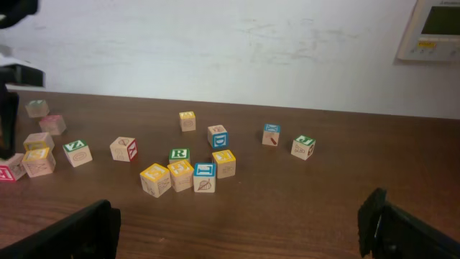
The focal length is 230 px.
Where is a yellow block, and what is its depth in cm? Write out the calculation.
Location: (181, 167)
Opposite edges: (170, 170), (191, 165)
Size in the image = √((191 − 170)² + (170 − 165)²) = 22 px
Actual size ≈ 3.0 cm
Depth = focal length × actual size ÷ size in the image = 230 × 3.0 ÷ 22 = 31.4 cm
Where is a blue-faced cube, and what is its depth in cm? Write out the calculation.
Location: (205, 168)
Opposite edges: (204, 163), (204, 192)
Size in the image = 192 − 163 = 29 px
Actual size ≈ 4.2 cm
Depth = focal length × actual size ÷ size in the image = 230 × 4.2 ÷ 29 = 33.3 cm
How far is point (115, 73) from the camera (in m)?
0.63
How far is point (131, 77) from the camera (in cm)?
63.2
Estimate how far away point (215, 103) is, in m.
0.64
